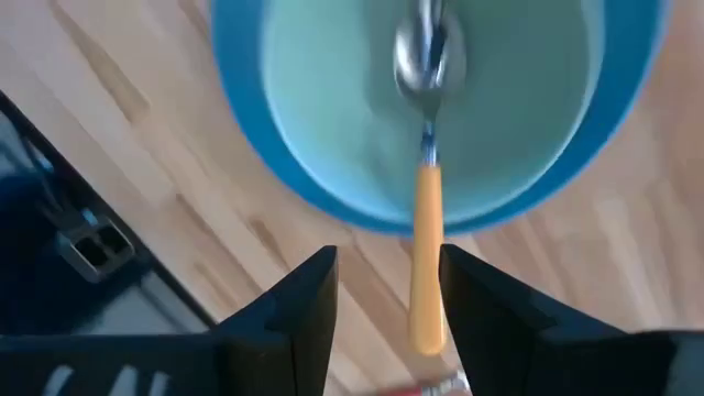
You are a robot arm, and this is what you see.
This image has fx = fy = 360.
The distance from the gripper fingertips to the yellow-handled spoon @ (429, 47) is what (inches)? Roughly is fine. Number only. 6
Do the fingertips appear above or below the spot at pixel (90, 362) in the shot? above
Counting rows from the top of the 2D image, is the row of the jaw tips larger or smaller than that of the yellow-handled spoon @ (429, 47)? larger
